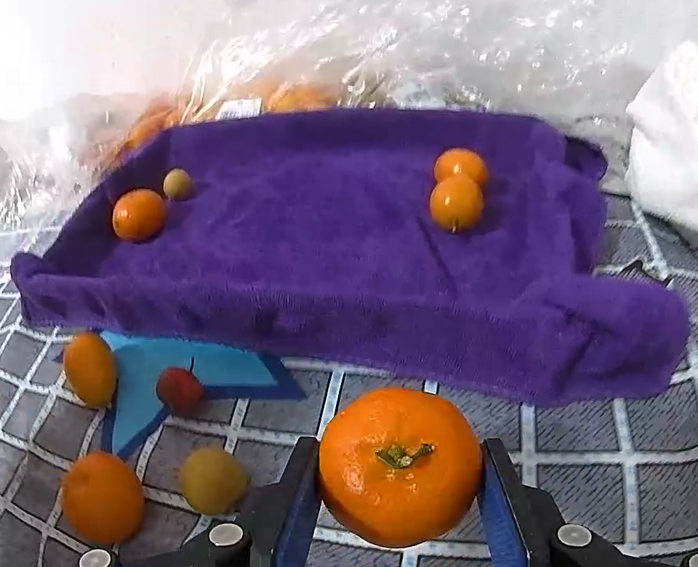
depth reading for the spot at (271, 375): 21 cm
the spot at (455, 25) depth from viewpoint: 35 cm
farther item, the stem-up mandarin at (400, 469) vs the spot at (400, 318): the spot at (400, 318)
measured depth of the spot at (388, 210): 28 cm
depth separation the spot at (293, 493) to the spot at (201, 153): 29 cm
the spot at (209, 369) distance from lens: 22 cm
